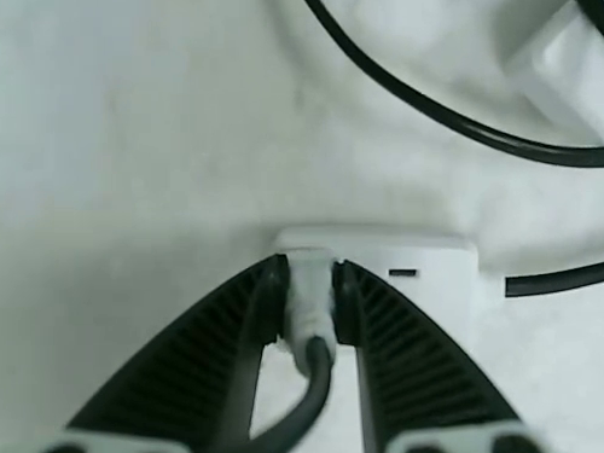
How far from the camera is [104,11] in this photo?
146mm

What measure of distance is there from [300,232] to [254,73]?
0.045 metres

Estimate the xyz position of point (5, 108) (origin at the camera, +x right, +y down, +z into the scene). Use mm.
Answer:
(-81, -33, 152)

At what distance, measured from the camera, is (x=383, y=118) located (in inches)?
5.67

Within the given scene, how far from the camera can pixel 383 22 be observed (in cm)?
14.1

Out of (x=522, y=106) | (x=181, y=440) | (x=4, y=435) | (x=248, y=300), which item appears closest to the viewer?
(x=181, y=440)

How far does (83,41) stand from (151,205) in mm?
48

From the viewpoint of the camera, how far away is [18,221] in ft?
0.512

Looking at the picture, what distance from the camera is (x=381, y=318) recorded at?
0.372 ft

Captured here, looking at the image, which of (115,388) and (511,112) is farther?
(511,112)

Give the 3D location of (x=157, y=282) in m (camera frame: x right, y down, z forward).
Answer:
(-0.040, 0.015, 0.156)

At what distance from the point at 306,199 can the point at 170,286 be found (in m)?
0.045

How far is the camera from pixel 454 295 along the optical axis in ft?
0.483

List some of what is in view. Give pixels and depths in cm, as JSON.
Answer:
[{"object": "white outlet socket block", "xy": [422, 265], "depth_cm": 14.7}]

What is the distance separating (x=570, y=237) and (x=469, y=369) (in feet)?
0.222

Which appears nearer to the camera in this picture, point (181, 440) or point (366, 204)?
point (181, 440)

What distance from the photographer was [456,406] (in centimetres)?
8.9

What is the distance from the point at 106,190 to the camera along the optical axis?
153 millimetres
